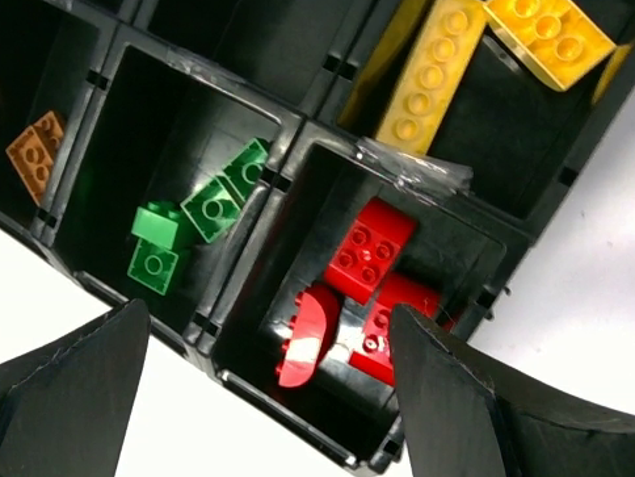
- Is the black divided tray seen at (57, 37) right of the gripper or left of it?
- left
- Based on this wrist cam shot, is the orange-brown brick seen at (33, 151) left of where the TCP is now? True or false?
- true
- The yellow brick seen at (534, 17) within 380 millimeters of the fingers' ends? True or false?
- true
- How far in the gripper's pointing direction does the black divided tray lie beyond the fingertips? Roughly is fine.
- 283 millimeters
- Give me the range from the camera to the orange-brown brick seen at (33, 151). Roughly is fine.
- 383 millimeters
